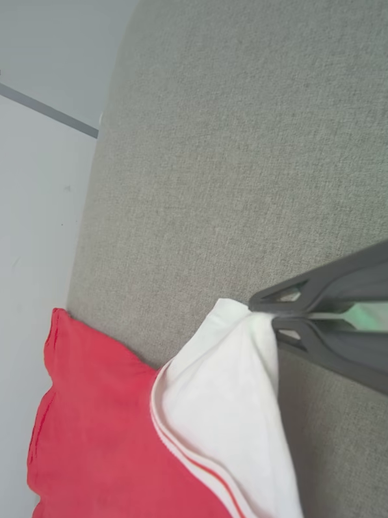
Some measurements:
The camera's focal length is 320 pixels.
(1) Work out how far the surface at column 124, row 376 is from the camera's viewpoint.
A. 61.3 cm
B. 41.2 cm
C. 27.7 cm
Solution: C. 27.7 cm
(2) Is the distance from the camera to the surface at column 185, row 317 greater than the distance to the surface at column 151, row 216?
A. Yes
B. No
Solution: B. No
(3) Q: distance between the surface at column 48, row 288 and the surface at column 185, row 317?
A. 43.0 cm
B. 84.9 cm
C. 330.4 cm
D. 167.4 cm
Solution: A. 43.0 cm
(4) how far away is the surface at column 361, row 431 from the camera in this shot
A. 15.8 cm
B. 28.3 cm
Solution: A. 15.8 cm
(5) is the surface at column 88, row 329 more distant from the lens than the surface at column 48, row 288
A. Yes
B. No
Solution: B. No
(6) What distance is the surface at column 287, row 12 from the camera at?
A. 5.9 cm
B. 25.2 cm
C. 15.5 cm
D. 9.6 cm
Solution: B. 25.2 cm
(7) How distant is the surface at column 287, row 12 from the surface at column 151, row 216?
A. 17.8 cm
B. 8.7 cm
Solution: A. 17.8 cm
